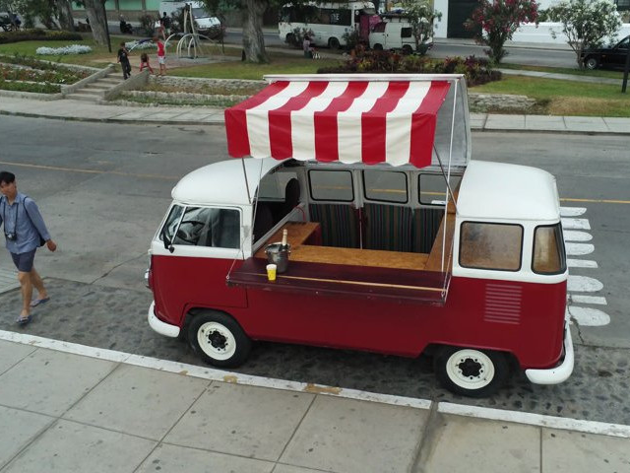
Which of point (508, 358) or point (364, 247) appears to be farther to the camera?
point (364, 247)

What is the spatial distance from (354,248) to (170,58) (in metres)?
27.6

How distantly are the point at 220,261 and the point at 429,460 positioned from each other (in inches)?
115

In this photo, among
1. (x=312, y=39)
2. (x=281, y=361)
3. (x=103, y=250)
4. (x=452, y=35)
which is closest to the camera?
(x=281, y=361)

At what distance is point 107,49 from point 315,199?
3066 cm

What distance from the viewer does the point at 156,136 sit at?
763 inches

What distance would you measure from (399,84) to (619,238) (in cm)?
587

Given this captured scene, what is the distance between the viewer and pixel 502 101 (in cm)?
2096

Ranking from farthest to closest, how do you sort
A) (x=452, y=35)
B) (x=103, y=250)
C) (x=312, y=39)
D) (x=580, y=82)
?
1. (x=452, y=35)
2. (x=312, y=39)
3. (x=580, y=82)
4. (x=103, y=250)

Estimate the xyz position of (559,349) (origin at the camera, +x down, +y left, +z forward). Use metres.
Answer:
(1.11, -2.40, 5.86)

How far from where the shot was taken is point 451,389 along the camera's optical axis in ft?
20.6

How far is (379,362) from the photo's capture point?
700 cm

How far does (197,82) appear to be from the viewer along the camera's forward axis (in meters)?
26.0

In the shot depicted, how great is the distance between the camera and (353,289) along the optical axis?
5.85 m

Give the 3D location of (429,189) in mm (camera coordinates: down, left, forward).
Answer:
(-564, -1386, 7290)

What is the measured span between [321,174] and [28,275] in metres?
4.03

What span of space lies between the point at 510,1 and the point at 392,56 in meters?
5.47

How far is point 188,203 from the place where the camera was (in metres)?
6.72

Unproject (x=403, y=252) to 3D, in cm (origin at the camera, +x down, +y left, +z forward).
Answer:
(19, -101, 689)

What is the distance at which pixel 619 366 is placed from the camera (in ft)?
21.9

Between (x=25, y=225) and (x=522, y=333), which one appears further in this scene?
(x=25, y=225)

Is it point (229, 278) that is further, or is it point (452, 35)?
point (452, 35)

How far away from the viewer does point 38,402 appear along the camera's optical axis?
6.54 m
